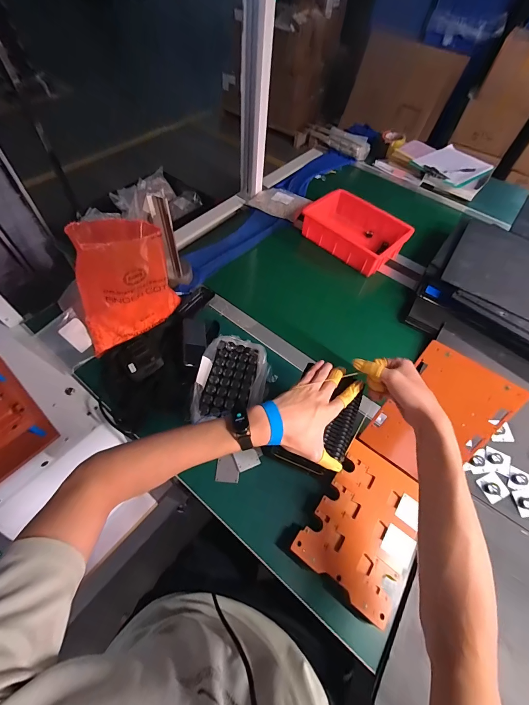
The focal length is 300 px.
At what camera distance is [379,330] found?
39.93 inches

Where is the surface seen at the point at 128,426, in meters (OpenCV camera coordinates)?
(-0.268, 0.145, 0.594)

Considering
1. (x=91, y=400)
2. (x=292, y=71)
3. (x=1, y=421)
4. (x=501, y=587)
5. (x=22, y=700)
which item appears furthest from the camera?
(x=292, y=71)

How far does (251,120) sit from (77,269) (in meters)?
0.689

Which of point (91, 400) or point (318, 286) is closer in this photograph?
point (91, 400)

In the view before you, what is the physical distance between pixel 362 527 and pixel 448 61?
106.28 inches

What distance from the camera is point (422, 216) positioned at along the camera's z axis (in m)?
1.206

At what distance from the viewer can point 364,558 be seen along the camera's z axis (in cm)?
50.5

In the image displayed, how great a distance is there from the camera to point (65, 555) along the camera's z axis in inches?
11.58

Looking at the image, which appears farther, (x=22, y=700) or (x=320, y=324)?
(x=320, y=324)

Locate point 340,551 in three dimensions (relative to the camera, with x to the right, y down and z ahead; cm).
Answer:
(12.6, 32.9, 51.2)

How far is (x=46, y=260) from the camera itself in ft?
4.680

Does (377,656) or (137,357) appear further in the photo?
(137,357)

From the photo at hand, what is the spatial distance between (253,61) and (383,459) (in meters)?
1.005

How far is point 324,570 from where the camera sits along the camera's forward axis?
495 millimetres

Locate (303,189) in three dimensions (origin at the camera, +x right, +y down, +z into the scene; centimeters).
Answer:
(14.7, -61.5, 111.9)

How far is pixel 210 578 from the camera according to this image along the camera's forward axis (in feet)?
1.904

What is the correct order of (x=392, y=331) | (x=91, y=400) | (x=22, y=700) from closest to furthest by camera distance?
(x=22, y=700), (x=91, y=400), (x=392, y=331)

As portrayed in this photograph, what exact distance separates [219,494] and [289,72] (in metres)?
2.722

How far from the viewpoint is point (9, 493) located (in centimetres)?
54.5

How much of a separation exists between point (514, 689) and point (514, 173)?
2.459 meters

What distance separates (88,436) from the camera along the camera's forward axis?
0.619m

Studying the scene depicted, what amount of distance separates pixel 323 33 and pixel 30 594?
2.864 metres
